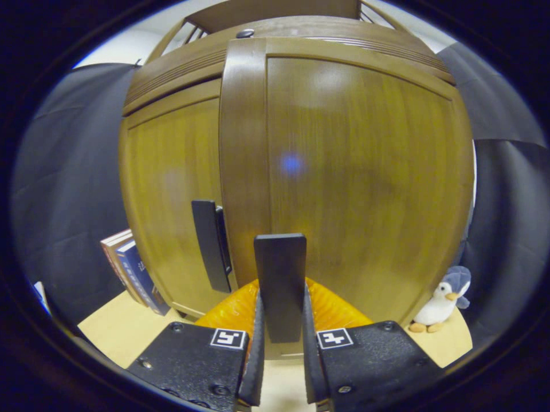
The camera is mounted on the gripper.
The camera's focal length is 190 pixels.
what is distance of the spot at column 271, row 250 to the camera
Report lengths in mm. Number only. 119
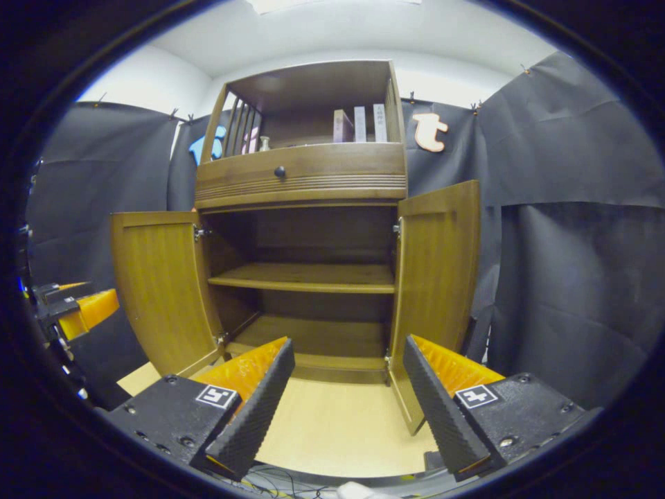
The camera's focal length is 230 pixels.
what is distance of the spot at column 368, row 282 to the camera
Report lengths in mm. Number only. 539
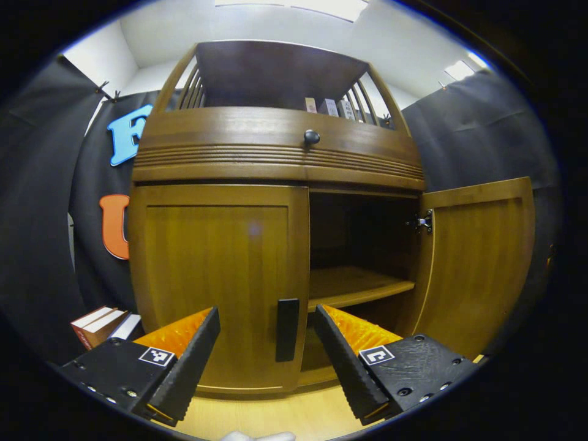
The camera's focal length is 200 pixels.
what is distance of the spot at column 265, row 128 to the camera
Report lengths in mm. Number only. 269
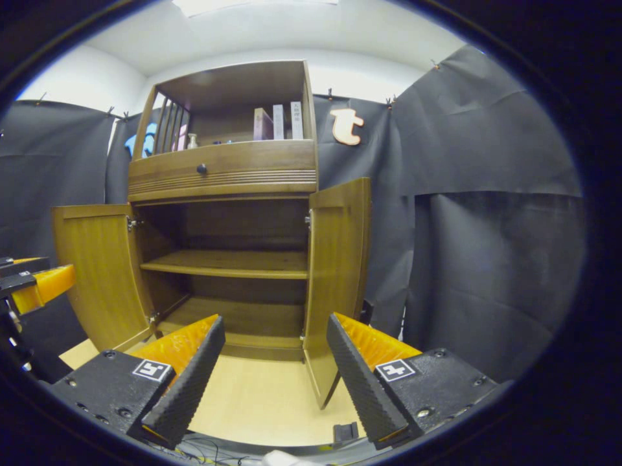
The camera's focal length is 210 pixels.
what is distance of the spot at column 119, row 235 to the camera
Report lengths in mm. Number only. 387
